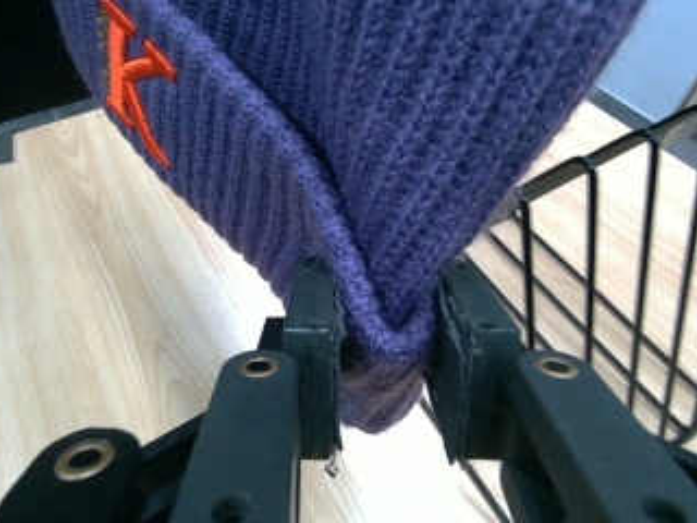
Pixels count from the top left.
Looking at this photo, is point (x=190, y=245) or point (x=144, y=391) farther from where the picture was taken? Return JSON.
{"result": "point (x=190, y=245)"}
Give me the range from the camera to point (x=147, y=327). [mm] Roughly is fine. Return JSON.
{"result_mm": 316}
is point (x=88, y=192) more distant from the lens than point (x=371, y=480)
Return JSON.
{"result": true}
